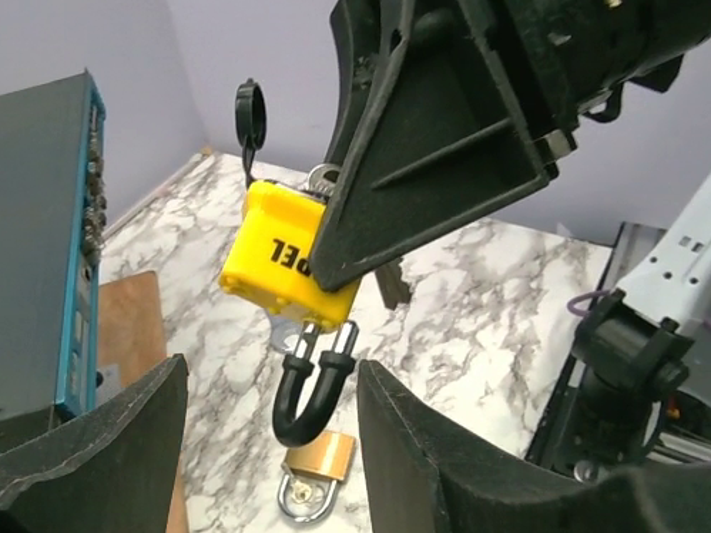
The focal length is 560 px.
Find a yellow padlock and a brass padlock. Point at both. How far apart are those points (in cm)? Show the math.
Yellow padlock: at (265, 271), depth ~ 17.5 cm
Brass padlock: at (325, 459), depth ~ 56.5 cm
Offset in the image plane ~ 17.3 cm
Depth offset = 56.5 - 17.5 = 39.0 cm
Total distance = sqrt(offset in the image plane**2 + depth offset**2) = sqrt(17.3**2 + 39.0**2) = 42.7 cm
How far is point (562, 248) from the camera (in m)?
0.751
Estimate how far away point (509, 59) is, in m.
0.183
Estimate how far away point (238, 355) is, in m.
0.703
